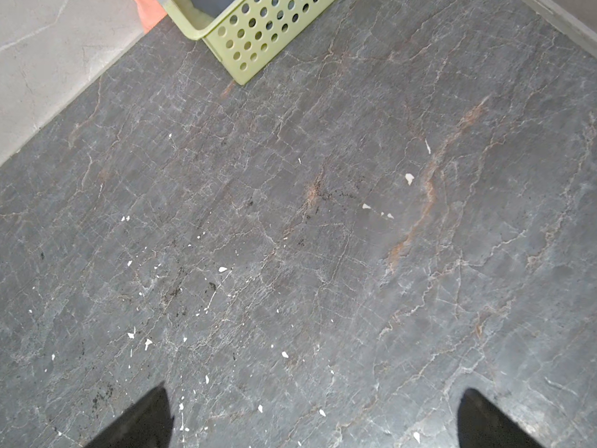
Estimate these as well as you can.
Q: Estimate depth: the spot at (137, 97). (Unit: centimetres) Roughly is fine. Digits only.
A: 41
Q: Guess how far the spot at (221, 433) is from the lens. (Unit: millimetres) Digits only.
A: 282
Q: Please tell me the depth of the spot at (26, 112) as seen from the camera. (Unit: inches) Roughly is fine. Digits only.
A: 18
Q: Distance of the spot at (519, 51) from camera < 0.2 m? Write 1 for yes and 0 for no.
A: 0
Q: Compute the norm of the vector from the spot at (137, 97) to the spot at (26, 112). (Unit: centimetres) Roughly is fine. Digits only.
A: 19
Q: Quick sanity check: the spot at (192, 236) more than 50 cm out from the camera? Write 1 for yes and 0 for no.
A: 0
